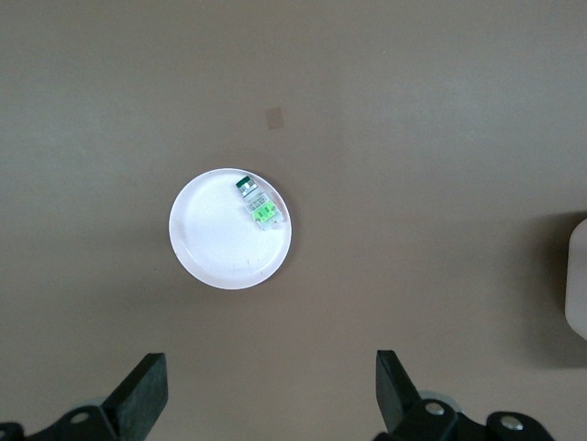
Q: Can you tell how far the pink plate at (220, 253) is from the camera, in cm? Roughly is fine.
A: Approximately 56 centimetres.
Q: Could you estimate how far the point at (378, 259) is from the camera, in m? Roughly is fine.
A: Looks like 0.56 metres.
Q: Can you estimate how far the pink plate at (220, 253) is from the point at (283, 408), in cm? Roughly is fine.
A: I'd say 29 centimetres.
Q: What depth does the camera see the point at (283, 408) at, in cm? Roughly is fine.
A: It's 61 centimetres away.
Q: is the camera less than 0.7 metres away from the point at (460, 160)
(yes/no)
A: yes
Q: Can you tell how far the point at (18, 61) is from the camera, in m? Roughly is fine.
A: It's about 0.52 metres away.
